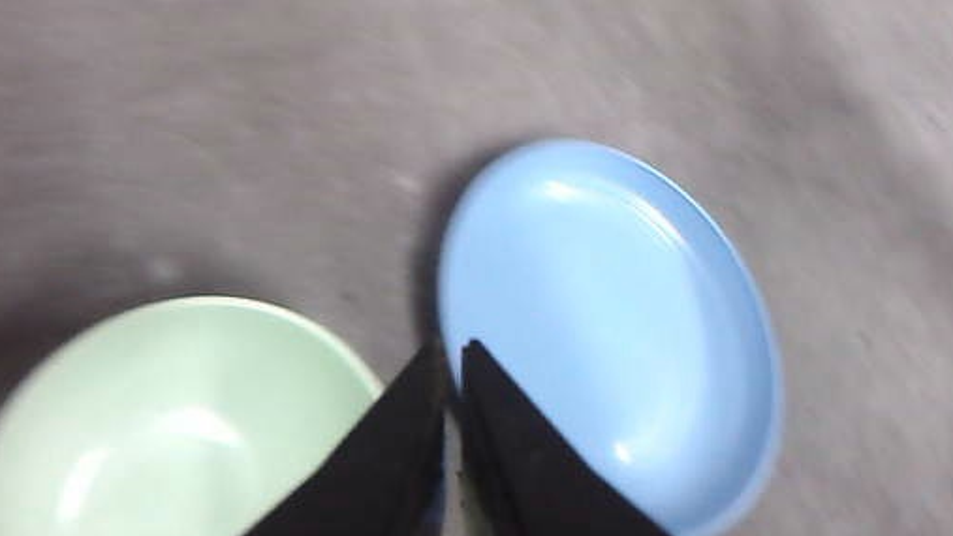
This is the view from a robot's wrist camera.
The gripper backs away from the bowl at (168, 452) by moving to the right.
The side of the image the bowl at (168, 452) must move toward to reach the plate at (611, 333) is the right.
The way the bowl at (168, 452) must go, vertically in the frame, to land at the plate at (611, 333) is up.
